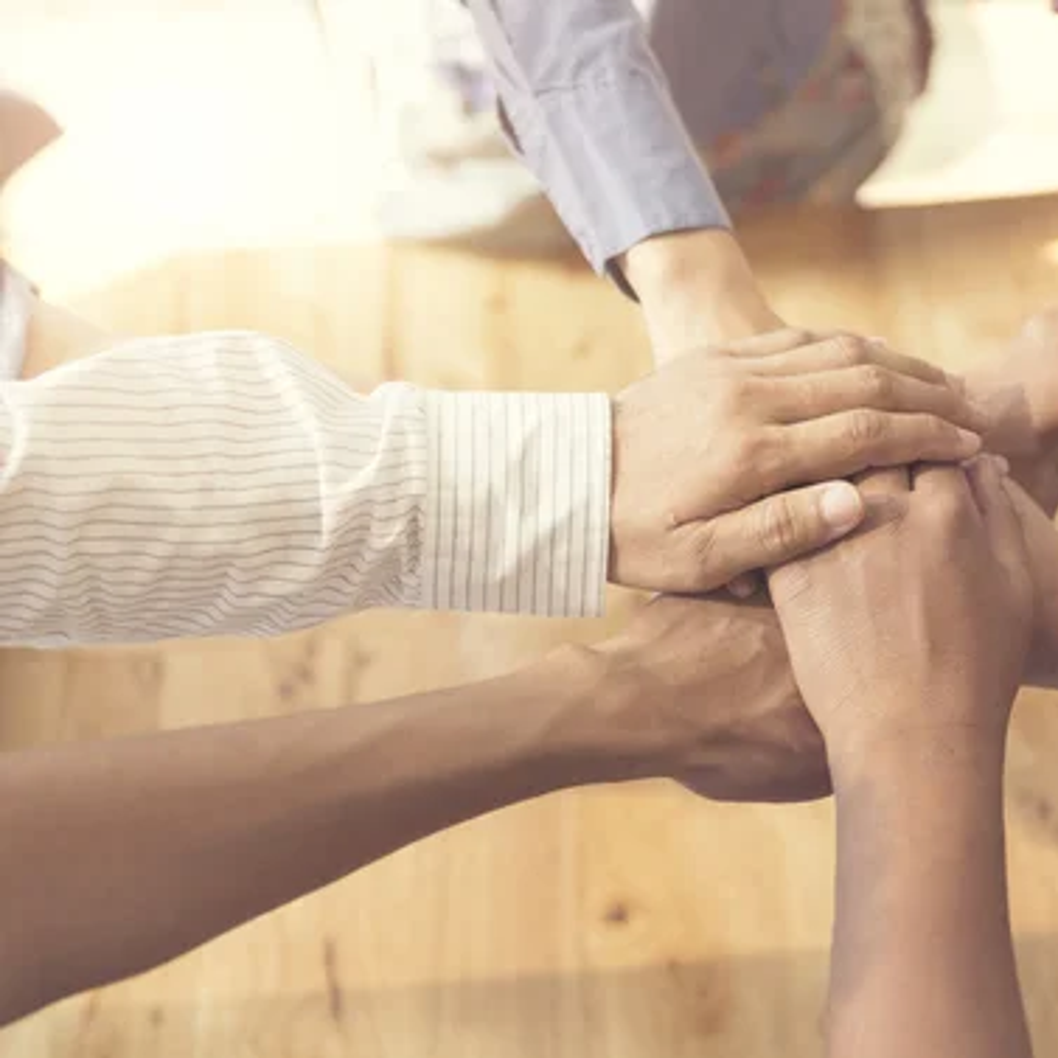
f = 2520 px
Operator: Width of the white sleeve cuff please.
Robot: 10.0 cm.
